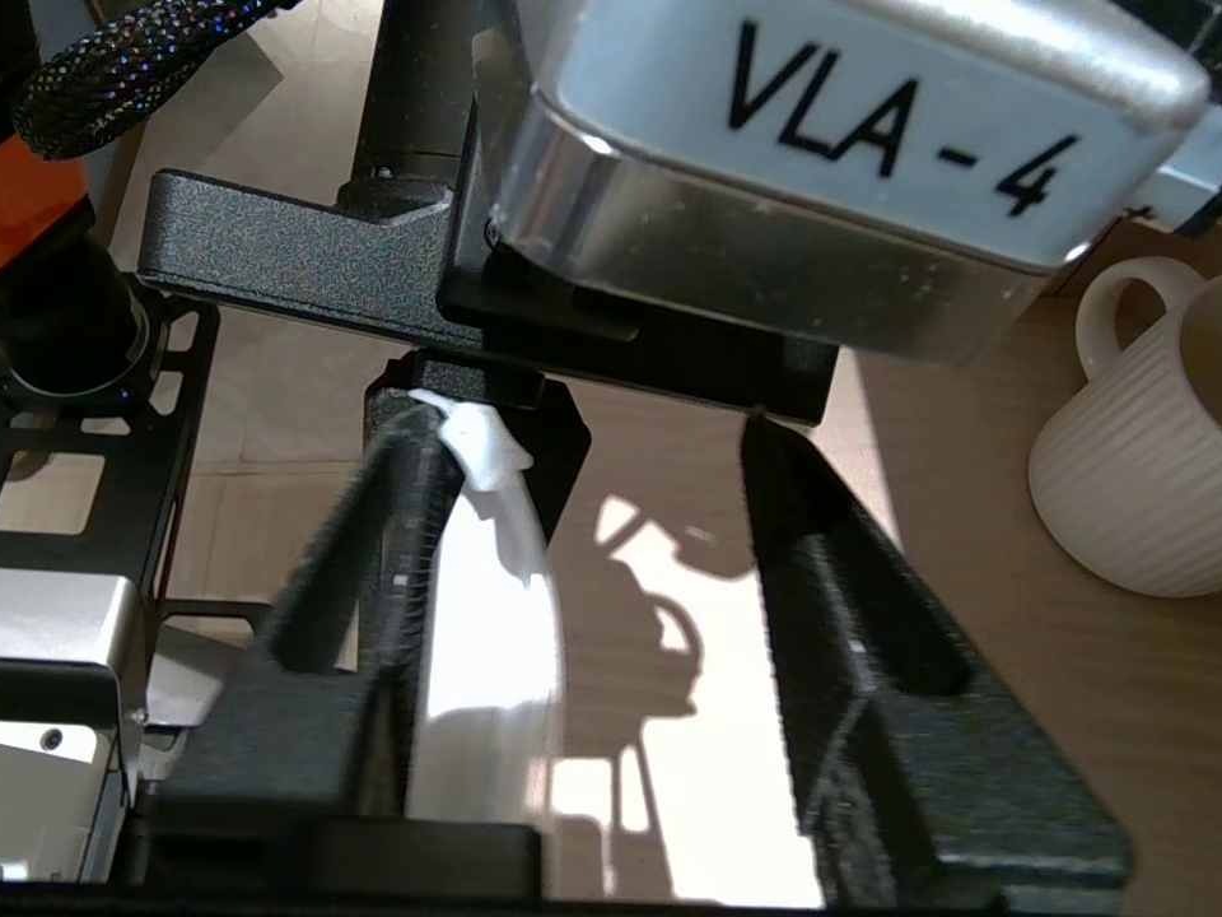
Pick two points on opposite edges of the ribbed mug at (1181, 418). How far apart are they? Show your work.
Real span ≈ 13.1 cm
Edges: (1181, 264), (1181, 597)
Span in pixels = 597 - 264 = 333 px
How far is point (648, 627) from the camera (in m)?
0.33
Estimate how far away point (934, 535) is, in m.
0.35
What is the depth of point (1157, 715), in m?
0.31
